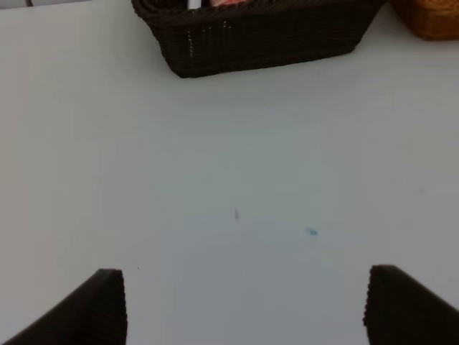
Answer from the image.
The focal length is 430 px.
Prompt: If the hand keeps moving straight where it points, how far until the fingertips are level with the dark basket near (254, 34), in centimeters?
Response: About 41cm.

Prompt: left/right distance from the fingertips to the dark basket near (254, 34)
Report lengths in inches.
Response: Right by 1in.

